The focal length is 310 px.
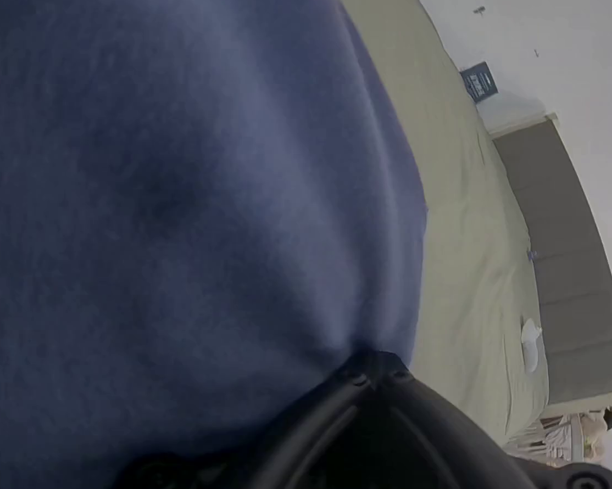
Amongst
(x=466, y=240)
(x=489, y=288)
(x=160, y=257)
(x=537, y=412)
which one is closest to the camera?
(x=160, y=257)

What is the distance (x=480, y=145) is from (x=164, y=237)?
818mm

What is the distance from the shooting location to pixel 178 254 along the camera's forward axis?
84 millimetres

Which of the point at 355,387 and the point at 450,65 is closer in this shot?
the point at 355,387

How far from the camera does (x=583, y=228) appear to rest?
762 mm

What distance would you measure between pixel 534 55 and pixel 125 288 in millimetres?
1403

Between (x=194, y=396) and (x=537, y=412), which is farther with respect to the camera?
(x=537, y=412)

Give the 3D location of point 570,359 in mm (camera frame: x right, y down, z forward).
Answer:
(759, 371, 653)

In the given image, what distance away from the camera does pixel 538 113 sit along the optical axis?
41.48 inches

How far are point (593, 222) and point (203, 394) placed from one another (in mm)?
1199

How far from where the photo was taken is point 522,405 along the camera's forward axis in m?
0.475

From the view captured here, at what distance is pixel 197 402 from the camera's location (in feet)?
0.267

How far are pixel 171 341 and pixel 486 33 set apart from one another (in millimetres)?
1284

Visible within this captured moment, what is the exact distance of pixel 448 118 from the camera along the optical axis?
44.4 centimetres

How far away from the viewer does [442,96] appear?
0.461 m

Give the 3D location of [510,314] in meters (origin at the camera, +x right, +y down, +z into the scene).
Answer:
(0.398, 0.149, 0.517)

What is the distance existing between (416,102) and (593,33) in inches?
46.52

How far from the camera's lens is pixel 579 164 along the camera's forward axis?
1211 millimetres

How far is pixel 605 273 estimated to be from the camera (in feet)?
2.168

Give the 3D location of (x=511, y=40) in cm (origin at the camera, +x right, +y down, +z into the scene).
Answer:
(72.8, -77.9, 81.5)

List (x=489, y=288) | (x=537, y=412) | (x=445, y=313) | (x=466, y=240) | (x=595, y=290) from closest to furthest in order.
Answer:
(x=445, y=313) < (x=466, y=240) < (x=489, y=288) < (x=537, y=412) < (x=595, y=290)
